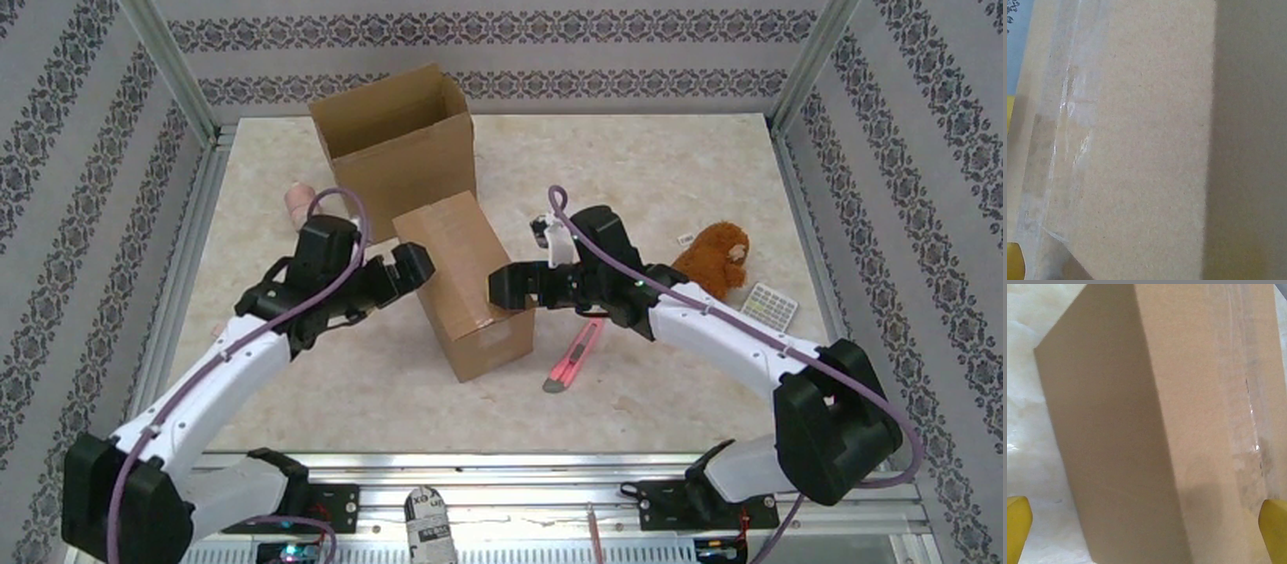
Of the sealed brown cardboard box located at x=1215, y=136 and pixel x=1010, y=65, the camera is closer to the sealed brown cardboard box located at x=1215, y=136.
Looking through the camera, pixel x=1079, y=238 is about 9.9 cm away.
Measured from the camera, pixel x=1210, y=268 is 7.0 cm away.
